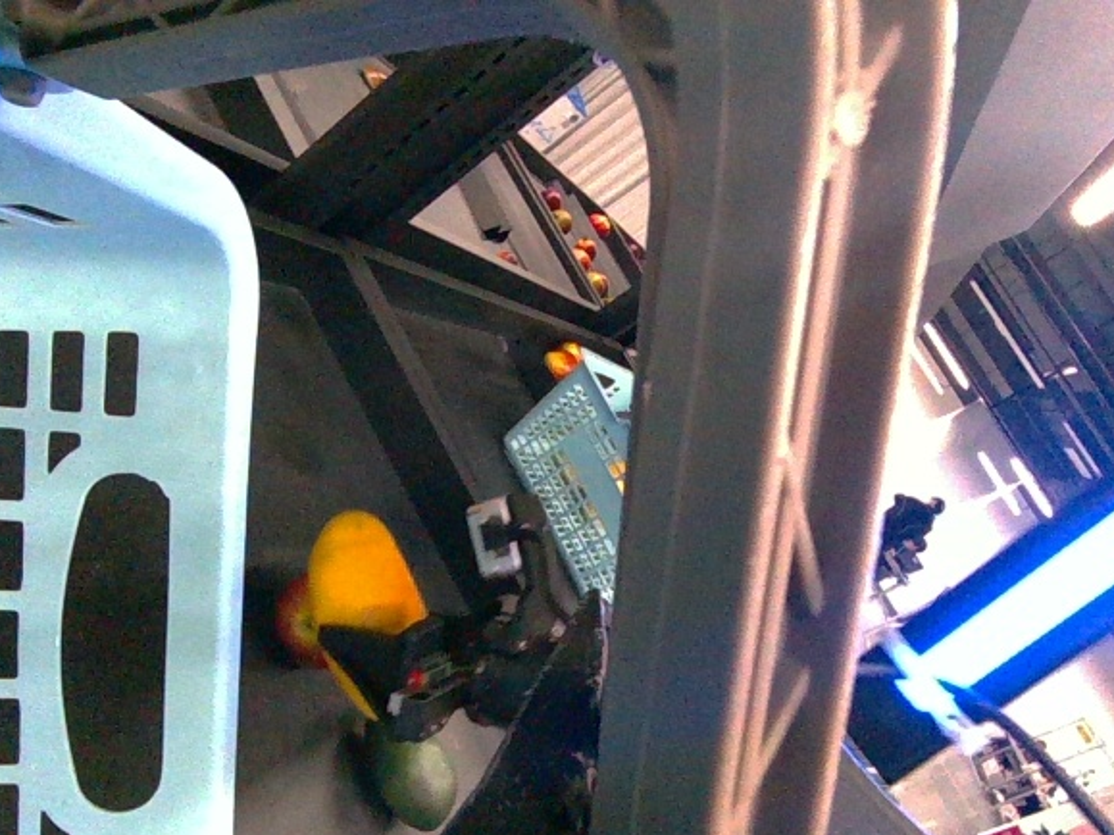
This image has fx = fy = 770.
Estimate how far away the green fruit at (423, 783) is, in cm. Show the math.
Actual size: about 6.6 cm
Edge pixels: (367, 767), (454, 793)
Size in the image = sqrt((454 - 367)^2 + (793 - 767)^2) = 91 px
Distance from the camera = focal length * actual size / size in the image = 770 * 6.6 / 91 = 55.8 cm
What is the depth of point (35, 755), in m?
0.227
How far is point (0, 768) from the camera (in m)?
0.227
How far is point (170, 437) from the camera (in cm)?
23.1
